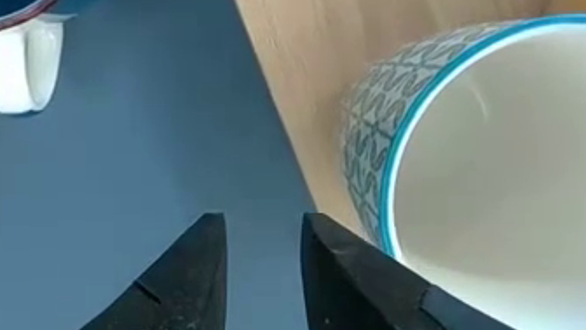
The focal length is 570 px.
the teal-rimmed white mug at (557,185) observed depth ... 19.6 cm
distance from camera to the spot at (466,243) ... 21.3 cm
the teal-rimmed white mug at (557,185) → the spot at (292,173) length ... 13.4 cm
the spot at (360,171)-to-spot at (292,173) depth gap ... 13.9 cm
